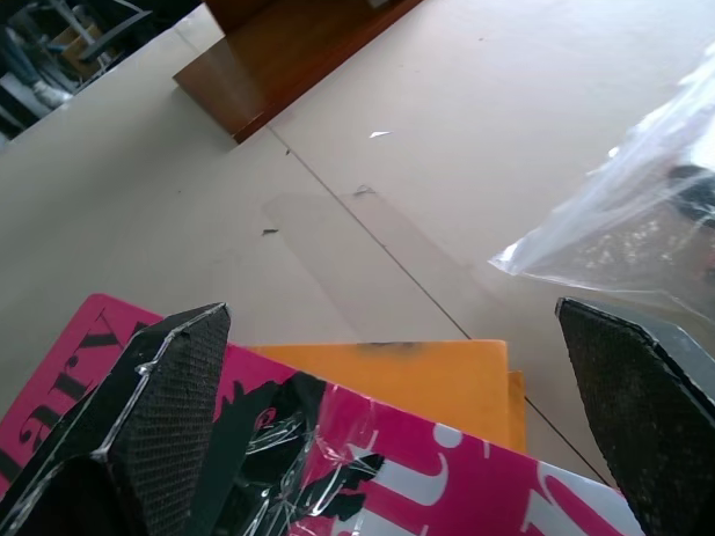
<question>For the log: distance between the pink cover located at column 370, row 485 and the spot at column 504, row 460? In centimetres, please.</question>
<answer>3.9 cm</answer>
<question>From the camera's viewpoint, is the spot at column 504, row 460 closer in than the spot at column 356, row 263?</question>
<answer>yes</answer>
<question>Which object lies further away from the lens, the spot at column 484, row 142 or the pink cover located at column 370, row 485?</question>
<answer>the spot at column 484, row 142</answer>
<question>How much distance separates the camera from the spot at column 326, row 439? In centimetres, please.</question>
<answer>14.4 cm</answer>
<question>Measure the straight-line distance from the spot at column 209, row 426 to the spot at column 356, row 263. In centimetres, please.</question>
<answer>14.8 cm</answer>
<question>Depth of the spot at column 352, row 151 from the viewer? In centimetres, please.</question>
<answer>29.1 cm</answer>
